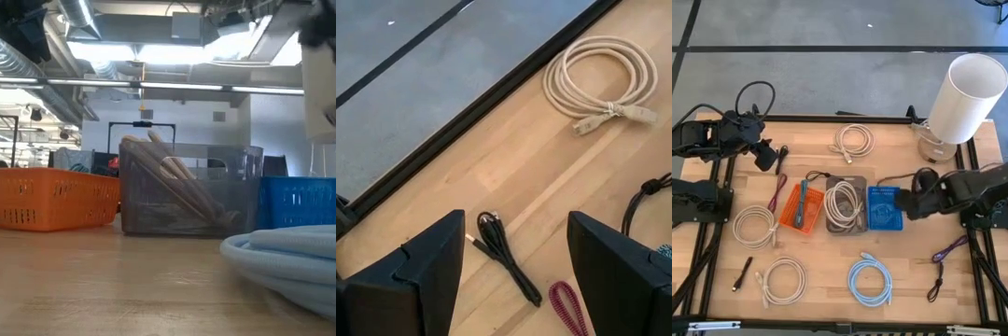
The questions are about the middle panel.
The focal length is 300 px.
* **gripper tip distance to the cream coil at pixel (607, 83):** 40.1 cm
